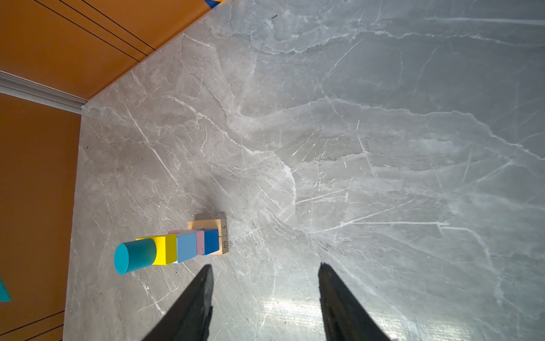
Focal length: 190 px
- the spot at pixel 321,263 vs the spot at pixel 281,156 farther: spot at pixel 281,156
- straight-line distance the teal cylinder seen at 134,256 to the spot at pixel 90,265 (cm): 47.1
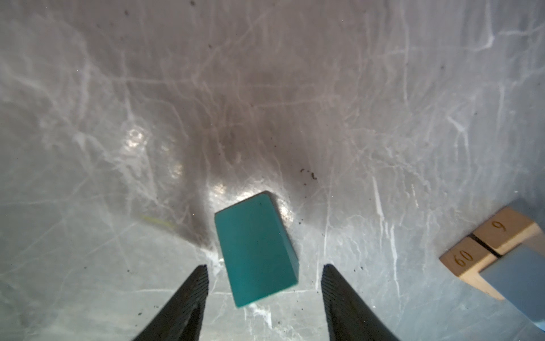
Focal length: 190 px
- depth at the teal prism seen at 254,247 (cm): 8.3
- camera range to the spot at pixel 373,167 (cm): 9.6
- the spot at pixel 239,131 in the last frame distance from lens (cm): 7.9
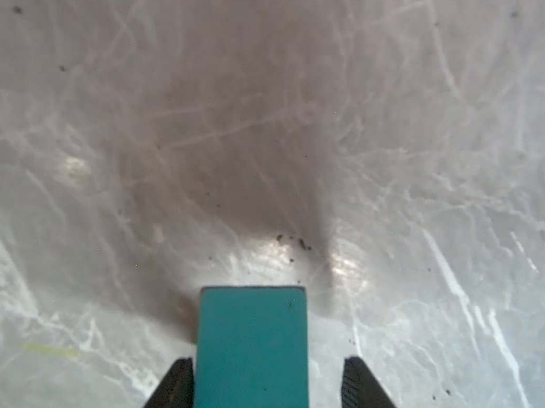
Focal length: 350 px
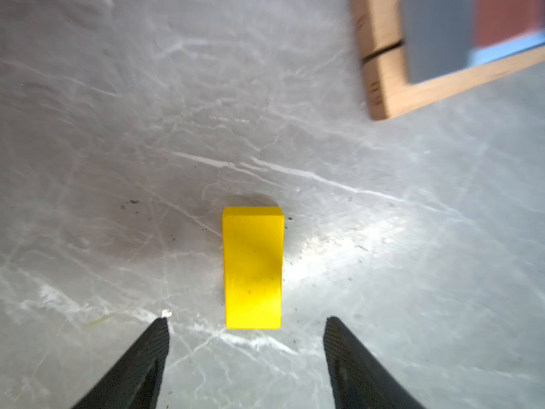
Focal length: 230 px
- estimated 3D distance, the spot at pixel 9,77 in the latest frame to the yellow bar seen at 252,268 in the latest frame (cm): 14.6
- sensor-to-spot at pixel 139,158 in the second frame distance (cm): 7.8
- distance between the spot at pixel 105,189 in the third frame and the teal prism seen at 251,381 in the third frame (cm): 5.5
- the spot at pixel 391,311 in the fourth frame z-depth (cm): 14.9
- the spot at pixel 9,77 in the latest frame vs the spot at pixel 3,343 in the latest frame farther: spot at pixel 3,343 in the latest frame
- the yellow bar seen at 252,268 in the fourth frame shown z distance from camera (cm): 11.6
